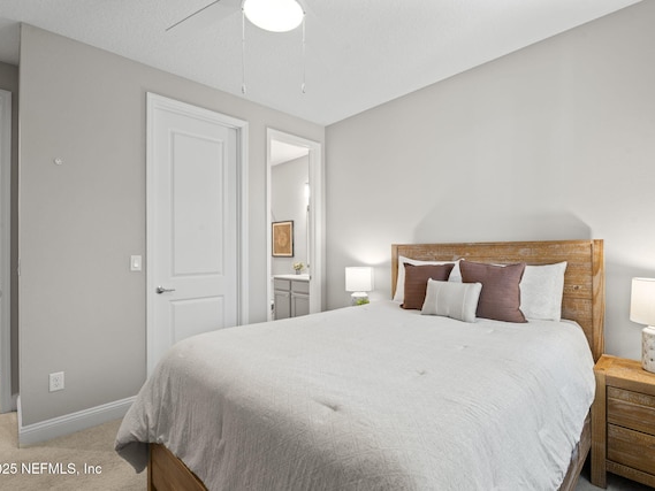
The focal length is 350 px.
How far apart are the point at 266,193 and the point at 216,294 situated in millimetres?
1084

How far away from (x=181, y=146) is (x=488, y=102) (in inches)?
101

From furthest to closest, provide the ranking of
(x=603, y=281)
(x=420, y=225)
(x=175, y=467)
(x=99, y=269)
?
(x=420, y=225) > (x=99, y=269) > (x=603, y=281) > (x=175, y=467)

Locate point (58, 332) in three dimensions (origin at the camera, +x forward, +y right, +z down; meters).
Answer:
(2.41, -1.78, 0.58)

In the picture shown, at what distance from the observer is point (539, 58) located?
8.09ft

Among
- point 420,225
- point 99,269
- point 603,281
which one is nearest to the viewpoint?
point 603,281

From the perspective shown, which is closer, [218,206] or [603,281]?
[603,281]

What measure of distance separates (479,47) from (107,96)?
2.73 meters

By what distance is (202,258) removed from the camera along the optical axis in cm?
316

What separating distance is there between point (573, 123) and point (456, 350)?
186 centimetres

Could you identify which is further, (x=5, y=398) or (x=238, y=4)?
(x=5, y=398)

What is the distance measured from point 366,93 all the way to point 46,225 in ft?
8.89

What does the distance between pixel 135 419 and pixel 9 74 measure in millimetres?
2820

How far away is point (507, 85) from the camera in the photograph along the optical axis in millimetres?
2634

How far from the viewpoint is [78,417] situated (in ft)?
8.09

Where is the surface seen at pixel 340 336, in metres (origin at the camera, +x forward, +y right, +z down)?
(1.78, 0.07, 0.46)

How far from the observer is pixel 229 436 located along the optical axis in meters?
1.15

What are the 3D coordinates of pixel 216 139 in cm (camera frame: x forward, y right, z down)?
(327, -101, -97)

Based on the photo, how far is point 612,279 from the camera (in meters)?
2.12

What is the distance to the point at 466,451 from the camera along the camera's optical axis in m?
0.84

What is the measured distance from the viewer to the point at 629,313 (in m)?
2.08

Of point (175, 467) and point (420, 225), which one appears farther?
point (420, 225)

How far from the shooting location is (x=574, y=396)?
1.51 metres
